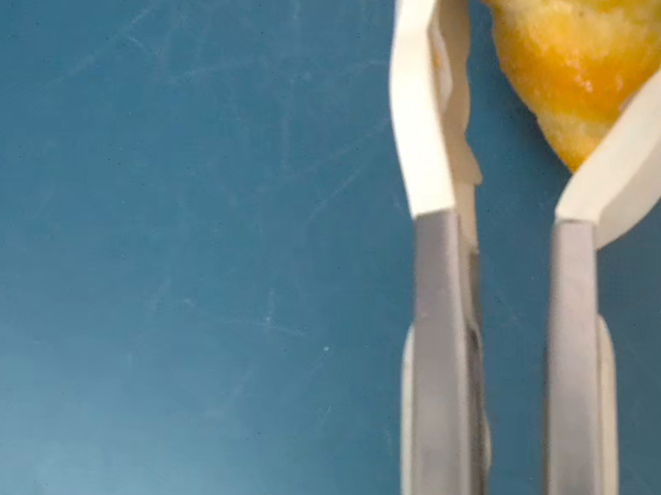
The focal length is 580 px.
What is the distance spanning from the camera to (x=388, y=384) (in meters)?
0.140

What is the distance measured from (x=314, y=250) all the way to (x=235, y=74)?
4.0 cm

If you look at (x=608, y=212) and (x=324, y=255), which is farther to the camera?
(x=324, y=255)

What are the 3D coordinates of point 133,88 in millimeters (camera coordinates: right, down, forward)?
(-39, -31, 146)

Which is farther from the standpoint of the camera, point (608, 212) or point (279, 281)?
point (279, 281)

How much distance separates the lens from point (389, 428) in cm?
13.9

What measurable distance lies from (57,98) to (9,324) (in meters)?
0.045

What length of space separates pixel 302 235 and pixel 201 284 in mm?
24

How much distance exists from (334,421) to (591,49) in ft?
0.310

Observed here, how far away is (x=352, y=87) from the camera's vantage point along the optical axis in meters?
0.144

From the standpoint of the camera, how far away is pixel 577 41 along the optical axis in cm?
9.8

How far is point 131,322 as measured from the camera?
0.143m

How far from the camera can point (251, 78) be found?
0.145 meters

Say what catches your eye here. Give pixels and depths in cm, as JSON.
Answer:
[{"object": "flat dark-blue tray", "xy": [61, 228], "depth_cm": 14.5}]

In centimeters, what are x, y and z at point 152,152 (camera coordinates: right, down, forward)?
(-3.5, -1.8, 14.5)

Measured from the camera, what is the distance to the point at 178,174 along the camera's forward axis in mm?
144

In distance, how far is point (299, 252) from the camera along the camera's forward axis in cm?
14.2
